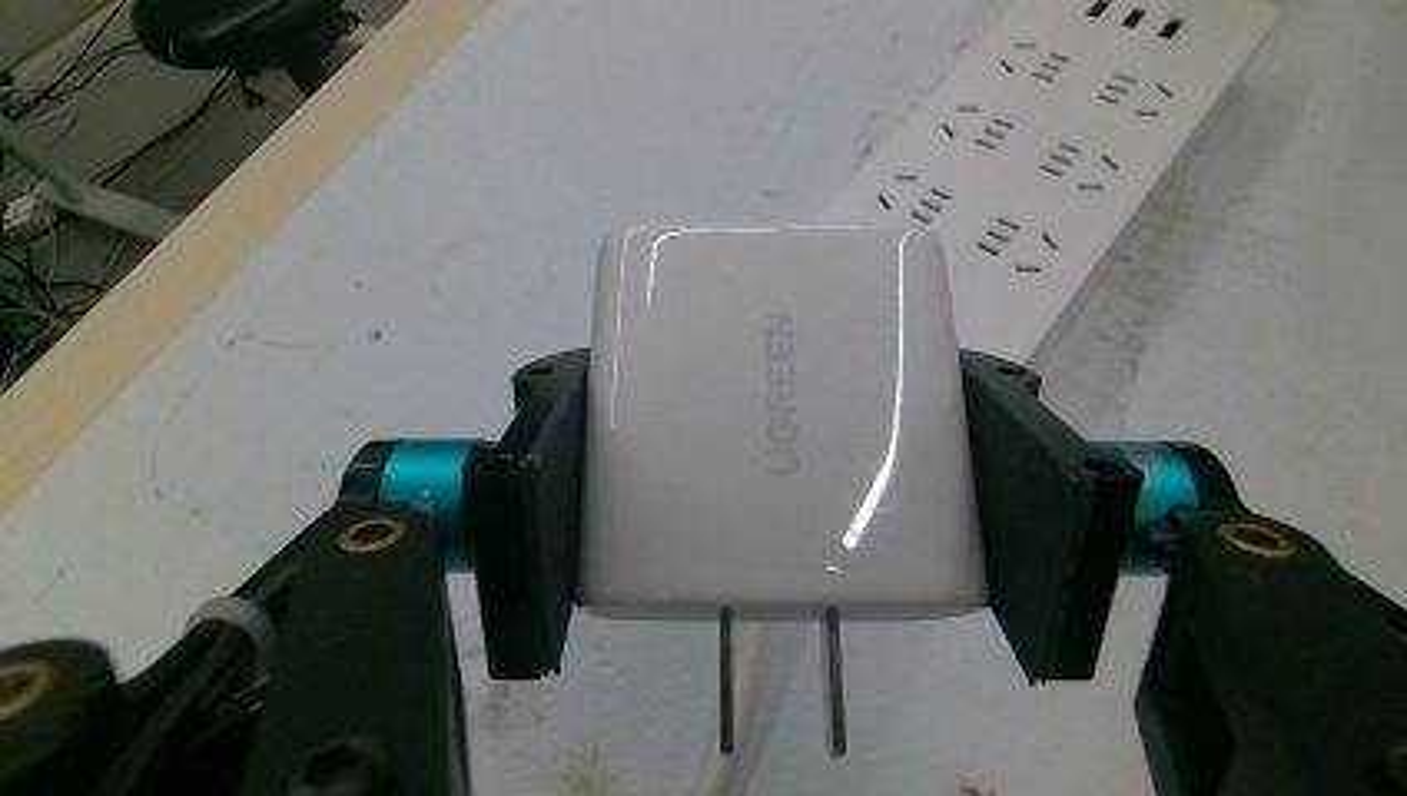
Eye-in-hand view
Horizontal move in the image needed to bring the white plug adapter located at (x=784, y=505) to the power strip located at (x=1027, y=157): right.
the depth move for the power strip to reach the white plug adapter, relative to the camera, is closer
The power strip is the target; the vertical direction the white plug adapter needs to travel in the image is up.
